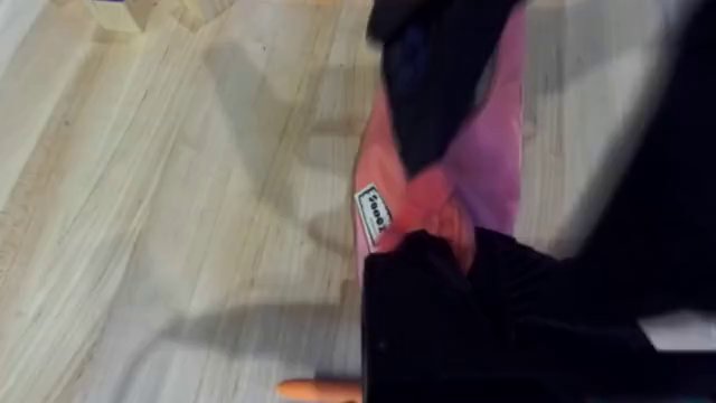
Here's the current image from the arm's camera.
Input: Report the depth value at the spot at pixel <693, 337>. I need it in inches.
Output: Close to 9.7 inches.
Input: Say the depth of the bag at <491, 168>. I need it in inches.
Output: 7.9 inches.
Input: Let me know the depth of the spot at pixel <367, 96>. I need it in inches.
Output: 12.0 inches from the camera.
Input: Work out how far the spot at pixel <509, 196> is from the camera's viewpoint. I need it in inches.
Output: Approximately 8.1 inches.
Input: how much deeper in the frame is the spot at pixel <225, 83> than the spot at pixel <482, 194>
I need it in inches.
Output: Close to 4.2 inches.
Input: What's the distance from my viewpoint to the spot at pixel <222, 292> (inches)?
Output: Maybe 9.8 inches.
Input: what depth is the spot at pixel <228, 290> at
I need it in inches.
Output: It's 9.9 inches away.
